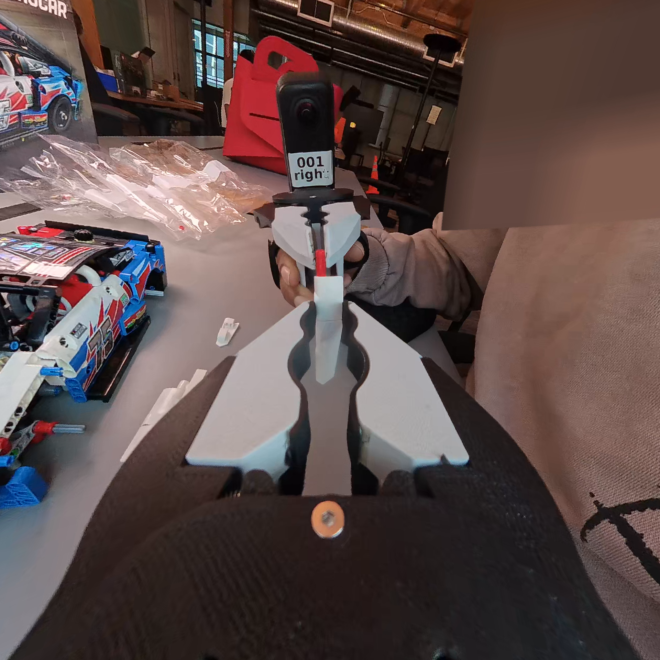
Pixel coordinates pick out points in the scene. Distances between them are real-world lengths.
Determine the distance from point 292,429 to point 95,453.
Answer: 16.9 cm
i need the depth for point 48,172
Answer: 40.4 cm
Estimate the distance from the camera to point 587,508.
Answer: 15.2 cm
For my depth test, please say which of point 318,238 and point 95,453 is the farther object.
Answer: point 318,238
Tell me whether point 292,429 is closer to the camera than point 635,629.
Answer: yes
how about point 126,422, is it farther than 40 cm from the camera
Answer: no
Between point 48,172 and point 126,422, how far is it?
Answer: 45.7 cm
